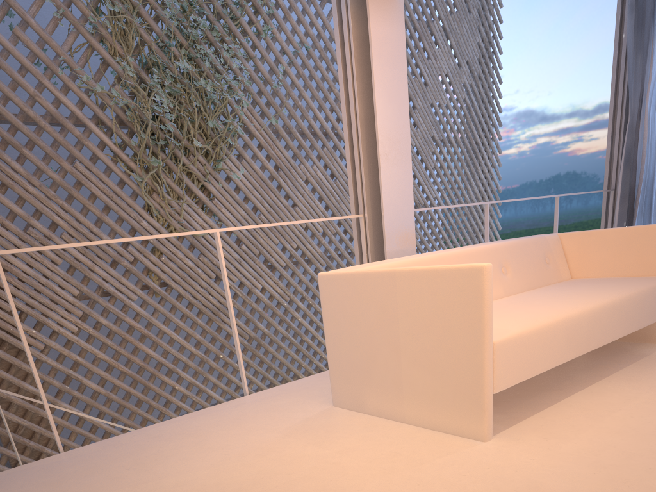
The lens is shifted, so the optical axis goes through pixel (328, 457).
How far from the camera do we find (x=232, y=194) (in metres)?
3.07

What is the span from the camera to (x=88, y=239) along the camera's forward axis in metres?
2.56

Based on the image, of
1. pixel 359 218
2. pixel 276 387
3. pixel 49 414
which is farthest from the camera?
pixel 359 218

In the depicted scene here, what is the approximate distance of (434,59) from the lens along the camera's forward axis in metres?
4.09

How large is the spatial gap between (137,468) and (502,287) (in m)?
1.14

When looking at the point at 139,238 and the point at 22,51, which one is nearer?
the point at 139,238

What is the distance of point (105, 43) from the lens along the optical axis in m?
2.51

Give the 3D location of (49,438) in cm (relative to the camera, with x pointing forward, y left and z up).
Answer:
(269, 142, 10)

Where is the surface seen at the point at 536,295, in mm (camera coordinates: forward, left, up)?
(1442, -571, 446)

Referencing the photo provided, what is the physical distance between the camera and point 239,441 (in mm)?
1271

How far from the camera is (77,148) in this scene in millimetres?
2506

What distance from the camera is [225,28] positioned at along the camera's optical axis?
2.85 meters

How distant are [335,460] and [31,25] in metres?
2.53

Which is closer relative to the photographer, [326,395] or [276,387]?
[326,395]

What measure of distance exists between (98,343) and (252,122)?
1981 mm

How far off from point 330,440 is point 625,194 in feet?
8.20

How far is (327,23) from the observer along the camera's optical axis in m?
3.32

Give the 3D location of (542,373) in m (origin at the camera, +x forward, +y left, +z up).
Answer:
(1.50, -0.61, 0.24)

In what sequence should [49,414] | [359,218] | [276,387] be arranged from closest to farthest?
[49,414] < [276,387] < [359,218]

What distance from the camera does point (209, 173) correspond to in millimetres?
2877

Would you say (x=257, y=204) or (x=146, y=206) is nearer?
(x=146, y=206)

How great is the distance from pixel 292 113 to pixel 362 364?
275cm

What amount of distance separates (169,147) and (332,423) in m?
2.24
